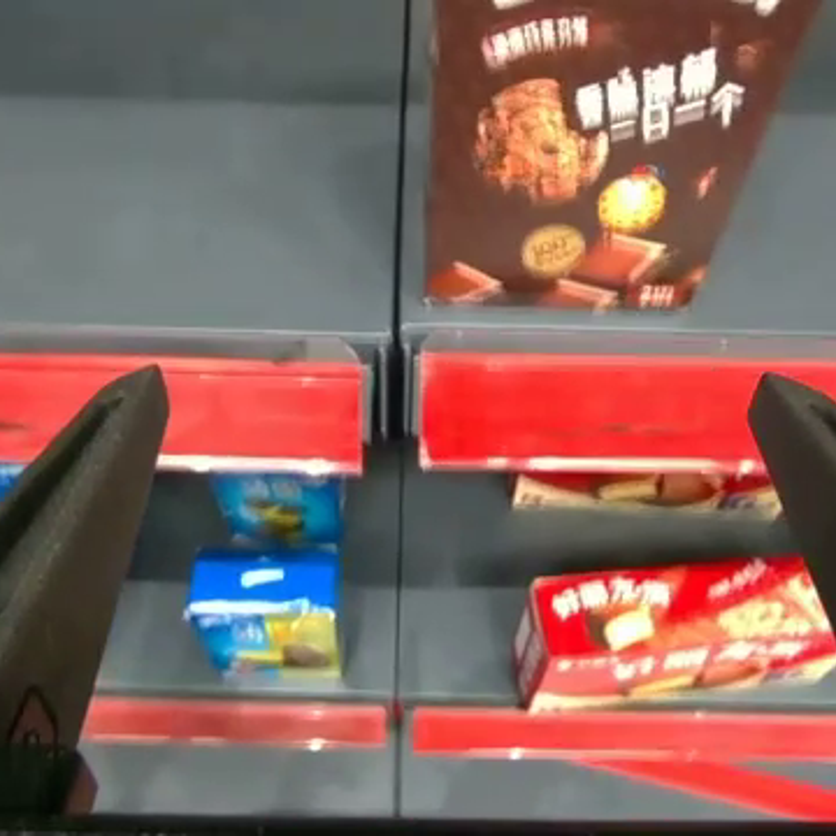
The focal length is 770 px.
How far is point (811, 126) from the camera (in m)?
0.32
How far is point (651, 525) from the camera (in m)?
0.64
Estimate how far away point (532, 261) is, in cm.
24.2
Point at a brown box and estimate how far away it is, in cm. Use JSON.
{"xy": [611, 152], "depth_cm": 20.9}
